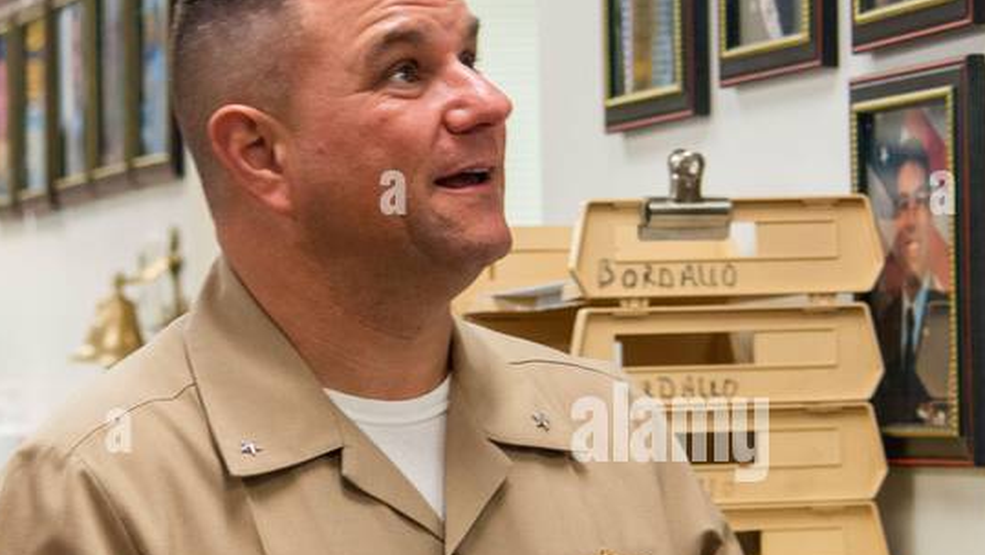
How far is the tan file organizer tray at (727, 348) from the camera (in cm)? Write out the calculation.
Edge pixels: (571, 350), (879, 350)
Physical size ≈ 36.3 cm
Size in pixels = 879 - 571 = 308 px
Focal length ≈ 2550 px
Distance from the camera = focal length × physical size / size in pixels = 2550 × 36.3 / 308 = 300.5 cm
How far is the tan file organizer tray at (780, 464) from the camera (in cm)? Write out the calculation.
Edge pixels: (676, 445), (884, 445)
Physical size ≈ 24.3 cm
Size in pixels = 884 - 676 = 208 px
Distance from the camera = focal length × physical size / size in pixels = 2550 × 24.3 / 208 = 297.9 cm
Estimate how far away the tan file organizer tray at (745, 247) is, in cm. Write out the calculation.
Edge pixels: (571, 253), (881, 245)
Physical size ≈ 36.3 cm
Size in pixels = √((881 - 571)² + (253 - 245)²) = 310 px
Distance from the camera = focal length × physical size / size in pixels = 2550 × 36.3 / 310 = 298.6 cm
